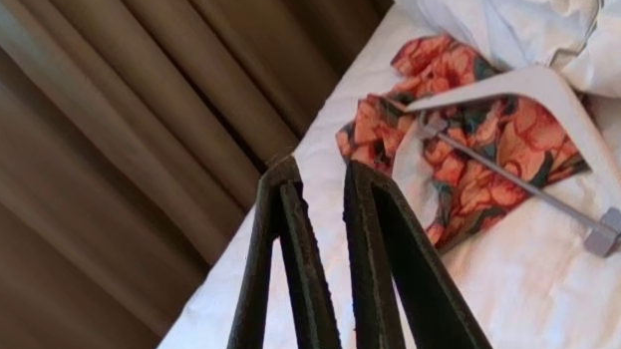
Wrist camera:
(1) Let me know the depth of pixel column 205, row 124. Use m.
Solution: 1.67
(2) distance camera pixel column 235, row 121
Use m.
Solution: 1.72
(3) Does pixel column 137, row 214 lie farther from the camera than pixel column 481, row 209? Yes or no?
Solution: yes
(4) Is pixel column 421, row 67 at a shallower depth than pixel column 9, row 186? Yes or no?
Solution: yes
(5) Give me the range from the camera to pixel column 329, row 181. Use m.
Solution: 1.03
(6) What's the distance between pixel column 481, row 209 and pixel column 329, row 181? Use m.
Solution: 0.31
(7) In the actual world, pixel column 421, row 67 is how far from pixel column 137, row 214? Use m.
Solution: 0.95
